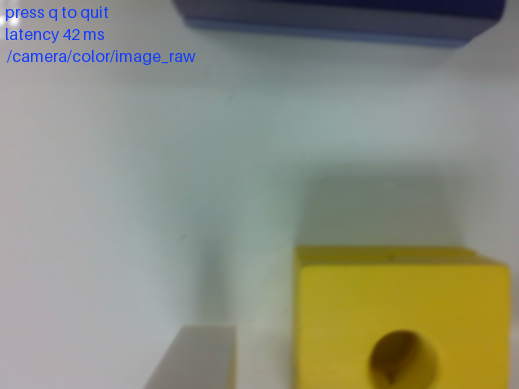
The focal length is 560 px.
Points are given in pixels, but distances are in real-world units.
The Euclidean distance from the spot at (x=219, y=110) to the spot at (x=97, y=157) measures 1.5 inches.
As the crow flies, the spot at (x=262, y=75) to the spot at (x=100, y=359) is 3.8 inches.
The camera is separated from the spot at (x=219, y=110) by 6.4 inches.
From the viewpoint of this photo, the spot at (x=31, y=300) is 6.5 inches away.
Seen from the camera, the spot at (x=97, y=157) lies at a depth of 6.4 inches.
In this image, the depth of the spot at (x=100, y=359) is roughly 6.5 inches.
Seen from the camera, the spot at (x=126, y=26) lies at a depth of 6.3 inches.
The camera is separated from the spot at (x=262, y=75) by 6.3 inches.
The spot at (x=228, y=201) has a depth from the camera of 6.4 inches.
